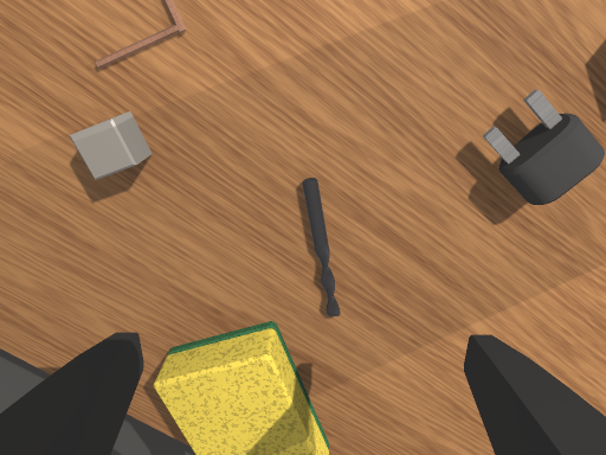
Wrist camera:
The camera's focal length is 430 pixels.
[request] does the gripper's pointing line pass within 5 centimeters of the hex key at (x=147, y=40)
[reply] no
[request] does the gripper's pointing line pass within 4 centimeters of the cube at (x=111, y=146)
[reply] no
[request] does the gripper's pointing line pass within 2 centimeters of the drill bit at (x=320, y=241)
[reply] yes
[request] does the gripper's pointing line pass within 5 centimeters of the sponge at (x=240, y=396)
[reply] no
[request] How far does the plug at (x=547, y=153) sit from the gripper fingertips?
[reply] I'd put it at 13.4 centimeters.
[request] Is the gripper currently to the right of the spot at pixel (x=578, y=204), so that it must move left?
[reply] no
